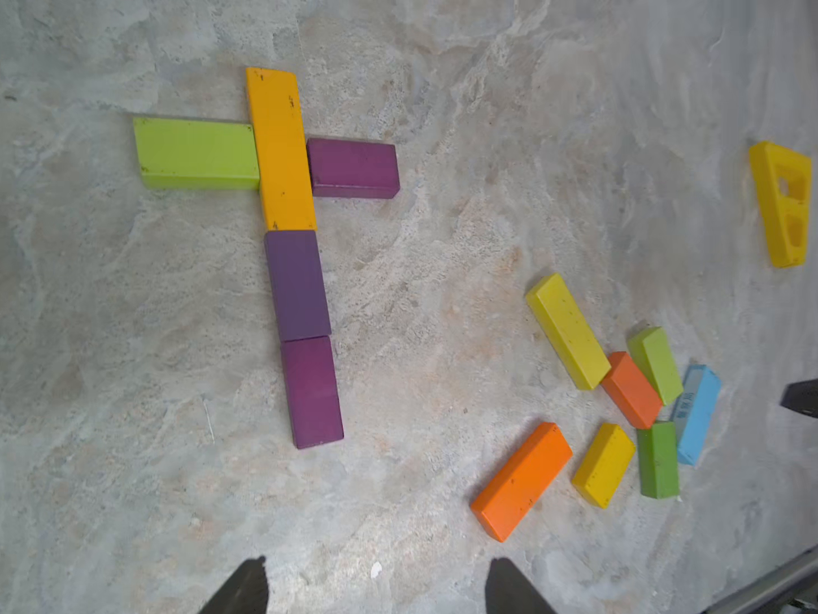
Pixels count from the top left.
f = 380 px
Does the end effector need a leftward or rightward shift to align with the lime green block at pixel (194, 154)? Left.
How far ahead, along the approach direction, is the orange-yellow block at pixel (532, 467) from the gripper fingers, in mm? 144 mm.
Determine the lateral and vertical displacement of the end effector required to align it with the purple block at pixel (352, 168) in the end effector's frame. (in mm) Left: 18 mm, up: 79 mm.
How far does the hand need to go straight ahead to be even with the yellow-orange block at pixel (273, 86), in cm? 20.0 cm.
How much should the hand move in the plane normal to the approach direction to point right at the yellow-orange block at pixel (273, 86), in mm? Left: 62 mm, up: 120 mm.
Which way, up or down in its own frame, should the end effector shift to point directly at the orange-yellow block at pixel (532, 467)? Down.
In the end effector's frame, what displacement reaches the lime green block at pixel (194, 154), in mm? Left: 100 mm, up: 87 mm, forward: 164 mm.
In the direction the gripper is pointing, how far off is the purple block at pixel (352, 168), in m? 0.197 m.
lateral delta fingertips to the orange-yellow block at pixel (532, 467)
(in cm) Right: 10.8 cm.
